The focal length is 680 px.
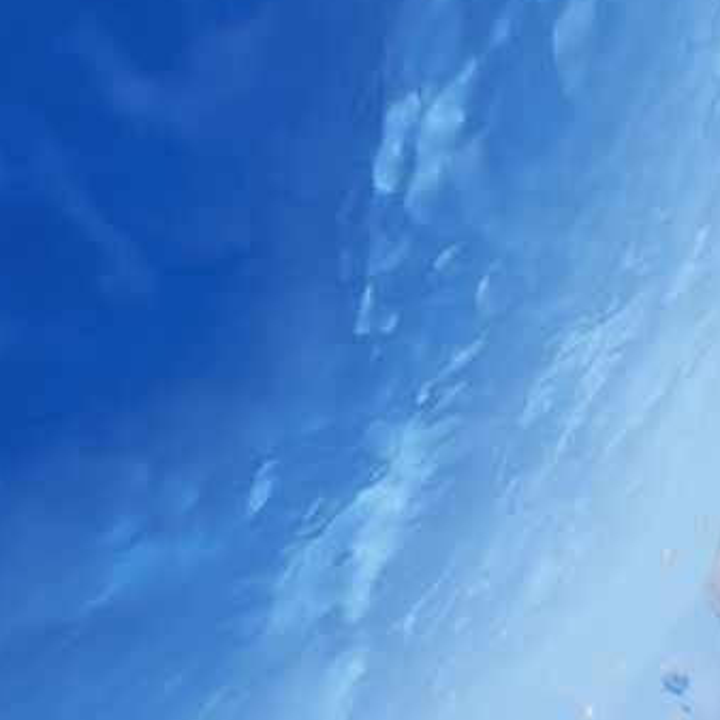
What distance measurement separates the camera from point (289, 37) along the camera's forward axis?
944 cm

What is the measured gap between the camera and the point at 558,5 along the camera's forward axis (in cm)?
1352

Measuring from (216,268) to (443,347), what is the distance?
7.13 m

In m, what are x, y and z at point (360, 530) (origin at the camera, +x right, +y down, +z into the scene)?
(0.00, 4.42, 16.90)

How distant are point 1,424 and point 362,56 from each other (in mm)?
6991

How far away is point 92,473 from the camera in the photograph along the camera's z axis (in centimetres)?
980

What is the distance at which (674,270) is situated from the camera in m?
26.2

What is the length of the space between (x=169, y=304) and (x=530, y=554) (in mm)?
25591

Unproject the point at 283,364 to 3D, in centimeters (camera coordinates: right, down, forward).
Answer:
(-133, 16, 1196)

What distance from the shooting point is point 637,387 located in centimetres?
3047

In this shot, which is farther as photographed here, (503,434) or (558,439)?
(558,439)

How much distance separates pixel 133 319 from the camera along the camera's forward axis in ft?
30.5

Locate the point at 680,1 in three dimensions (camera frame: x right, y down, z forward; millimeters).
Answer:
(7107, -7715, 16936)

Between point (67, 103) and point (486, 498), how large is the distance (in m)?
18.3

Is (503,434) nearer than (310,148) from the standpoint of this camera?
No

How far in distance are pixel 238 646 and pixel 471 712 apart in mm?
29576

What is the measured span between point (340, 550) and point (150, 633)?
18.2 ft

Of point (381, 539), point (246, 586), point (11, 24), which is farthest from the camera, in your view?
point (381, 539)

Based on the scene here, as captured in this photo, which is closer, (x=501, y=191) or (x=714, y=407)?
(x=501, y=191)

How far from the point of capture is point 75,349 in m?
8.82

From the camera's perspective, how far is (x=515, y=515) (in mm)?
26186

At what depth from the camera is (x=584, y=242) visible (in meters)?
19.1

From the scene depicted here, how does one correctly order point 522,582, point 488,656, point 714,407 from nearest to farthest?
1. point 522,582
2. point 488,656
3. point 714,407
